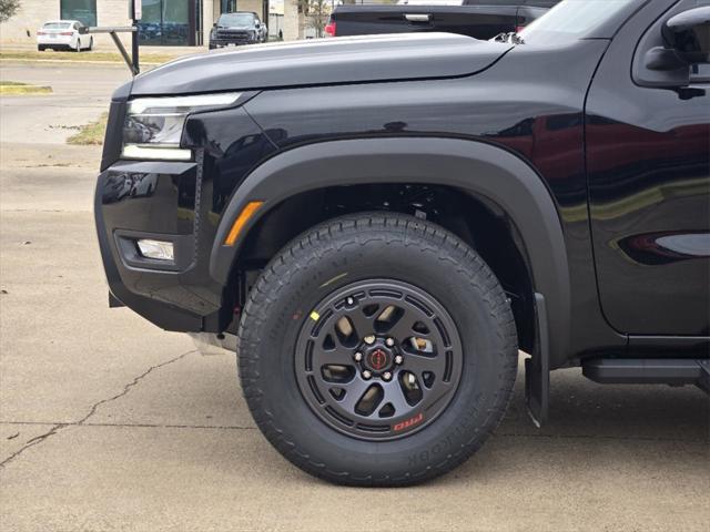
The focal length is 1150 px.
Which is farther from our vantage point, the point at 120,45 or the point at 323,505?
the point at 120,45

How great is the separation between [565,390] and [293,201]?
181 cm

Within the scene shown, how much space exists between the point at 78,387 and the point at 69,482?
1188 mm

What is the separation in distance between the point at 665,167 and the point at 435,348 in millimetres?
931

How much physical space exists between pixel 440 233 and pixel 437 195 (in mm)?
236

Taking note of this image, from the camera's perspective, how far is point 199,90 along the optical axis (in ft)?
12.4

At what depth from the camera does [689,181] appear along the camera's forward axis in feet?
12.0

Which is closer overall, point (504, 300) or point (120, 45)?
point (504, 300)

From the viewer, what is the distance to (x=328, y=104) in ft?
12.1

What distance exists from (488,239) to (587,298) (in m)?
0.44

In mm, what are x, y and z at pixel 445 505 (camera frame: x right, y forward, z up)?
(290, 3678, -770)

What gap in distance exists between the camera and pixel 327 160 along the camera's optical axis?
3.64 metres

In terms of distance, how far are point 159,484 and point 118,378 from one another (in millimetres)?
1404

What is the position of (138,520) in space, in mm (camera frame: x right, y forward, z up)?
(-672, 3553, -789)

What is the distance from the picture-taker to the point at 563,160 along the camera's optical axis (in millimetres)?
3643

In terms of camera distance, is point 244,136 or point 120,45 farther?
point 120,45

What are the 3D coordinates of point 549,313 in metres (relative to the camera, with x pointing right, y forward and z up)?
(0.63, 3.72, -0.15)

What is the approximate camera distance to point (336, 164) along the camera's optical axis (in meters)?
3.64

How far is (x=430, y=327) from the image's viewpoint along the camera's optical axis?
3.69 m

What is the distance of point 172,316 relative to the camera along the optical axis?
13.0ft

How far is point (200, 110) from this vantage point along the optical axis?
3744 millimetres
